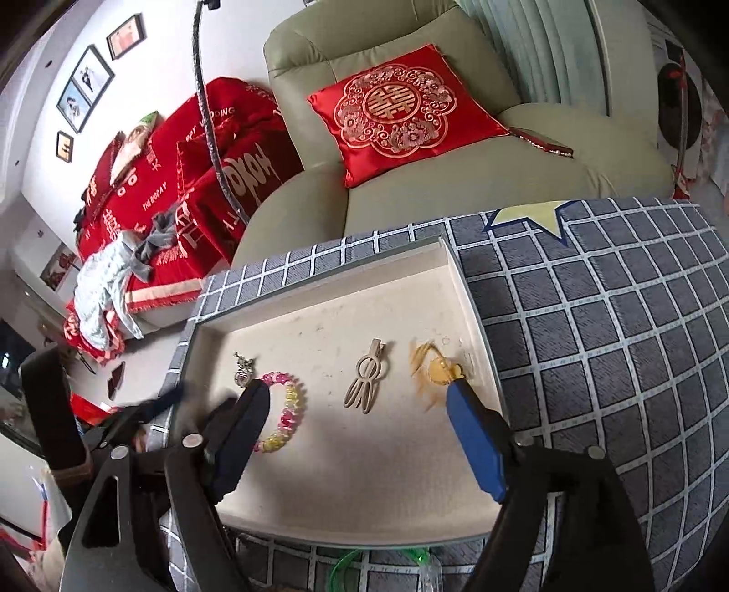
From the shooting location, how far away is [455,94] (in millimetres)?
502

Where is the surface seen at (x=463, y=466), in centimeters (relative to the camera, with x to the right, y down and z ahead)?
(6.6, 9.6, 14.5)

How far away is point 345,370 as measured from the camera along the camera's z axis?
21.8 centimetres

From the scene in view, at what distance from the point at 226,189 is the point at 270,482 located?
25.79 inches

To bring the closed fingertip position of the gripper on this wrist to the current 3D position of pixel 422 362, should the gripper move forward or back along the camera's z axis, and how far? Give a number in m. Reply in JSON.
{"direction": "forward", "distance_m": 0.066}

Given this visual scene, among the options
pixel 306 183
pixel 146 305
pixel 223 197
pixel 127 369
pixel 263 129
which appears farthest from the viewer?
pixel 127 369

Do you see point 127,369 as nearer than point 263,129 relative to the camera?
No

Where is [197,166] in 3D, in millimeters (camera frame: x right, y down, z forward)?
(-540, -490, 749)

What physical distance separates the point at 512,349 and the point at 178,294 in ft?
3.725

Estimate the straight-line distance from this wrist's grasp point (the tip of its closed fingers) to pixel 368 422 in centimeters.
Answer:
7.0

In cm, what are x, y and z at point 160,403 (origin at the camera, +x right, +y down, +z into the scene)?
(-17.9, 8.5, 20.0)

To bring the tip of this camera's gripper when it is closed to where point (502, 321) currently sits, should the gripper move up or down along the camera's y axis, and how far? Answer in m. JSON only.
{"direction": "up", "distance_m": 0.029}

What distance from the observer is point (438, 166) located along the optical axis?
50.3 centimetres

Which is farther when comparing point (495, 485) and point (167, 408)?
point (167, 408)

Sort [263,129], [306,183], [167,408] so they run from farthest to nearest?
[263,129], [306,183], [167,408]

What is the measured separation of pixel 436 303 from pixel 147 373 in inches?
75.66

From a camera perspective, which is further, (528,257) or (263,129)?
(263,129)

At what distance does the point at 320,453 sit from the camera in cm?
18.5

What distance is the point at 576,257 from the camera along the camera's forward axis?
185 mm

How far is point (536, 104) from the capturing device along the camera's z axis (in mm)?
495

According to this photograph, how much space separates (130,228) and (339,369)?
2.008m

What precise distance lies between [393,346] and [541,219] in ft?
0.635

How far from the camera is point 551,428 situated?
133 mm

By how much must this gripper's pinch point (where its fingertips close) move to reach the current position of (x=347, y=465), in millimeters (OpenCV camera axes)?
(-7, 70, 44)

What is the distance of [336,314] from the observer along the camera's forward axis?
255 millimetres

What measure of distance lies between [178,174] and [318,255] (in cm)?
83.2

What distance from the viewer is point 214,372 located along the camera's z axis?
0.284m
